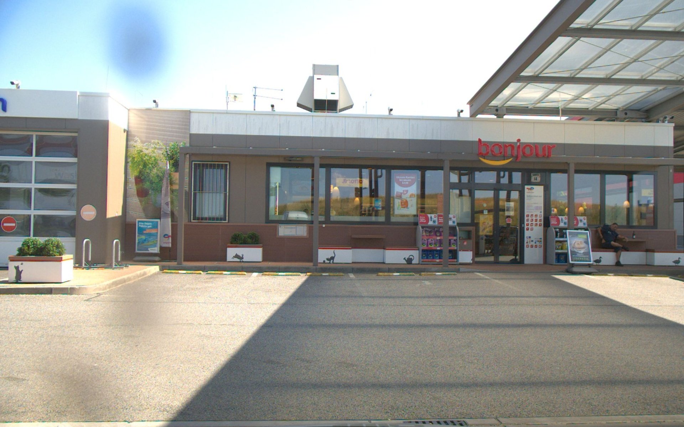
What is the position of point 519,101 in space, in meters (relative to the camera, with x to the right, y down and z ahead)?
(5.51, -3.32, 18.43)

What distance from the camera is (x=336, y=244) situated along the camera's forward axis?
1750 centimetres

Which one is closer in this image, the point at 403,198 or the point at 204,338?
the point at 204,338

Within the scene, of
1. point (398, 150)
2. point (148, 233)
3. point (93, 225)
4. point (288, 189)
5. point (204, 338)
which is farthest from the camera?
point (288, 189)

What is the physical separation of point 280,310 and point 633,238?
13035 millimetres

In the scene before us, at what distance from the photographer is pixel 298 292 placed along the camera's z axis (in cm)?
1162

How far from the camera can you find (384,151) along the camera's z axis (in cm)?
1613

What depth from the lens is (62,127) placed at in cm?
1530

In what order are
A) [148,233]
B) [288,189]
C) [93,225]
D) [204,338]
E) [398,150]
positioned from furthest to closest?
[288,189], [398,150], [148,233], [93,225], [204,338]

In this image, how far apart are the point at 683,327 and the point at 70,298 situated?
9.97 meters

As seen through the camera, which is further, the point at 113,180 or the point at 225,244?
the point at 225,244

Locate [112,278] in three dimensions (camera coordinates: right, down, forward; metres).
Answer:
(-4.92, 1.36, 12.01)

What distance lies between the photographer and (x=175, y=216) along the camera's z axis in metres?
17.1

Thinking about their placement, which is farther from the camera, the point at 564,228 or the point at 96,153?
the point at 564,228

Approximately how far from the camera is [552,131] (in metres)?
18.3

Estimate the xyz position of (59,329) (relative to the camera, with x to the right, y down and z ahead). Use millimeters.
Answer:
(-3874, 1529, 7729)

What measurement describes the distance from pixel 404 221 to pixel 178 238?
684 centimetres

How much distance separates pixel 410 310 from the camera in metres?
9.74

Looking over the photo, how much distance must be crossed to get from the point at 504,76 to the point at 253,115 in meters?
7.39

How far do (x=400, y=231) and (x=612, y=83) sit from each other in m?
7.09

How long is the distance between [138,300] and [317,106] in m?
11.5

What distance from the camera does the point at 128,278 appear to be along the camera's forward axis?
12.4m

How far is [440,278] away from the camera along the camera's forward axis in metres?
14.5
